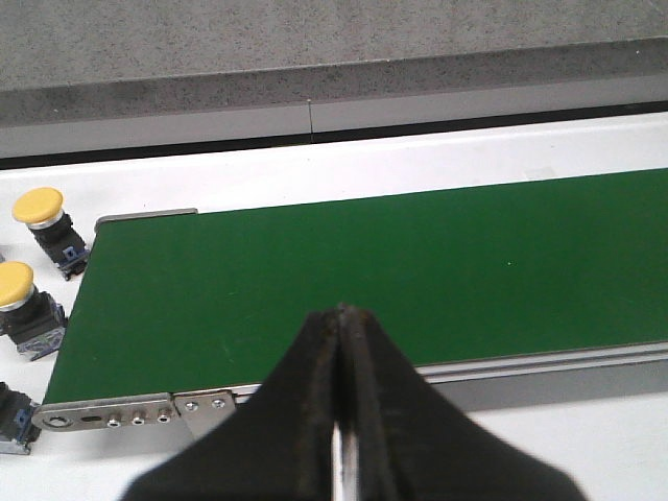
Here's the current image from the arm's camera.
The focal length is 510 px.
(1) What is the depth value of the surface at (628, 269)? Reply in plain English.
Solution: I'd say 0.345 m.
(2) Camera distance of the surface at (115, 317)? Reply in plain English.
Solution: About 0.339 m.
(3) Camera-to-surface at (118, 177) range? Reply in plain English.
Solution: Maybe 0.542 m.
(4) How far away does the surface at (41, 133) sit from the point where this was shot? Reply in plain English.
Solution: The surface at (41, 133) sits about 0.537 m away.
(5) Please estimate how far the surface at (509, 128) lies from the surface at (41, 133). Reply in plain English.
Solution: Approximately 0.502 m.
